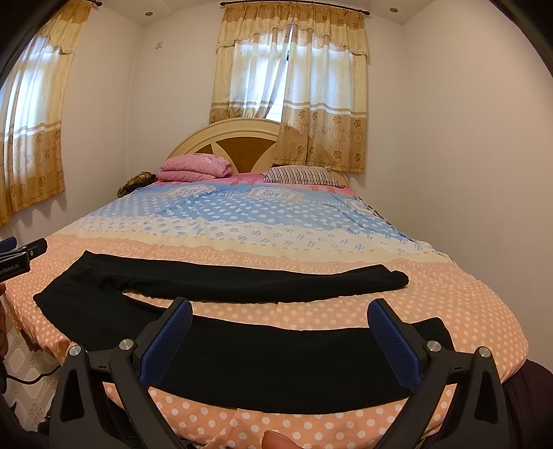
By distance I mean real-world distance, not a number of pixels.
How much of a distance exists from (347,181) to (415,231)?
81.6cm

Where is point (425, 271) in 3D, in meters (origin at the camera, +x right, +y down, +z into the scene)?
(0.368, 0.084, 0.431)

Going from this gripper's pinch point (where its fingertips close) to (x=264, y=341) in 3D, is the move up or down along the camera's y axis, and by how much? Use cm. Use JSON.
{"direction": "down", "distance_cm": 11.0}

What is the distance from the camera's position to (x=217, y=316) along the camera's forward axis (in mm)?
325

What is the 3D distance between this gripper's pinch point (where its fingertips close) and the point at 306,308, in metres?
0.236

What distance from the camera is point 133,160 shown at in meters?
1.919

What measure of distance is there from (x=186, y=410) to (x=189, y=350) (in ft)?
0.290

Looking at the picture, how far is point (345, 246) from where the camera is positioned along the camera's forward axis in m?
0.618

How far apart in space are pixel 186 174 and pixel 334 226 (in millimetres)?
1279

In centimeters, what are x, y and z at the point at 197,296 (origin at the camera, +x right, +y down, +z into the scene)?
(-14.6, 10.6, 35.5)

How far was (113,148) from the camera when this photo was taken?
1.634 metres

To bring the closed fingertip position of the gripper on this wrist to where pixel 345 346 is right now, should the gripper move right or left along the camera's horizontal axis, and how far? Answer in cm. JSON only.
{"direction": "right", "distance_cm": 9.4}

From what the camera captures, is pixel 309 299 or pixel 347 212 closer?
pixel 309 299

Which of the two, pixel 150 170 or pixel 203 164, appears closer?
pixel 203 164

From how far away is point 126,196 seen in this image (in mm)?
1143

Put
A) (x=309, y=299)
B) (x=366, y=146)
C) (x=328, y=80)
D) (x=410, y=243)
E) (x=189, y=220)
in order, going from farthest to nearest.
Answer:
(x=366, y=146) > (x=328, y=80) > (x=189, y=220) > (x=410, y=243) > (x=309, y=299)

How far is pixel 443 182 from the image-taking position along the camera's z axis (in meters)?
1.239

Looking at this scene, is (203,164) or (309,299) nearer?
(309,299)

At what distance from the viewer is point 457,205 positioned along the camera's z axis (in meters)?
1.091

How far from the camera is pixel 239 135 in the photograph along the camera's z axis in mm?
1797

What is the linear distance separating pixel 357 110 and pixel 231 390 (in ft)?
7.148

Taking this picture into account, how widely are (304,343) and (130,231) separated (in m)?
0.698

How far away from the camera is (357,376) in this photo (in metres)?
0.219

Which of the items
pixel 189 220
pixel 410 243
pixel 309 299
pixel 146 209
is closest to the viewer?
pixel 309 299

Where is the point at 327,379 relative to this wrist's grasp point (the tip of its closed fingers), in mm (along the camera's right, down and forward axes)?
(62, 144, 92)

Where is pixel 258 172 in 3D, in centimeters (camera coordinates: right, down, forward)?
(-18.3, -61.8, 192.9)

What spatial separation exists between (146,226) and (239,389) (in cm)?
69.3
